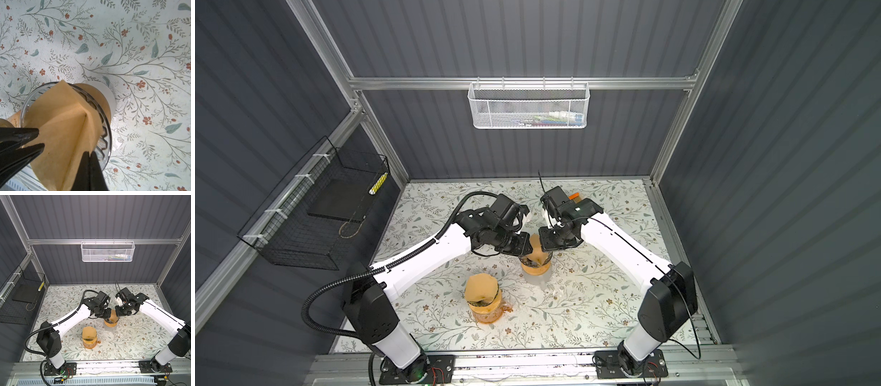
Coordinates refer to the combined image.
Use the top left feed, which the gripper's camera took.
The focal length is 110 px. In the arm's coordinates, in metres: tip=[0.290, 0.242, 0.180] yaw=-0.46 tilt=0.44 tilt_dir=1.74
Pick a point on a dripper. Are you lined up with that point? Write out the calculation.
Dripper: pixel (107, 135)
Where the gripper would land: (108, 109)
Offset right in the picture ≈ 0.014 m
Offset up in the picture ≈ 0.015 m (measured in the arm's xy plane; from this camera angle, the point appears below the landing spot)
Picture right, in the arm's axes = (cos(yaw), sin(yaw)) = (cos(-0.46), sin(-0.46)) = (0.896, -0.444)
Picture up, in the arm's axes = (-sin(yaw), cos(yaw)) = (0.444, 0.896)
Move = offset right × picture right + offset up × picture up = 0.014 × (0.896, -0.444) + 0.015 × (0.444, 0.896) = (0.019, 0.007) m
New position = tip + move = (0.290, 0.242) + (0.019, 0.007) = (0.309, 0.249) m
Length of the move = √(0.019² + 0.007²) = 0.02025 m
Lined up (within 0.02 m)? 0.02025 ≥ 0.02, so no
